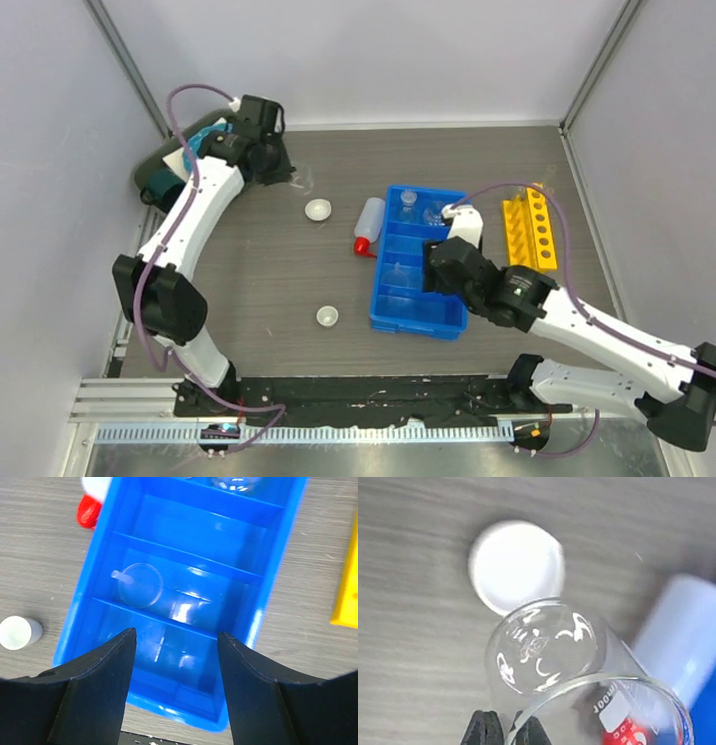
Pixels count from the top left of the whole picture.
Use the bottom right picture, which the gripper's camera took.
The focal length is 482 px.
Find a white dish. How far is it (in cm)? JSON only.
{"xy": [516, 565], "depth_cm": 33.9}
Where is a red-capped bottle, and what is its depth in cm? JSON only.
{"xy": [683, 629], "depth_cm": 34.7}
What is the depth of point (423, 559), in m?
0.338
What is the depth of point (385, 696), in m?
0.352
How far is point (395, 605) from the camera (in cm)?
34.0
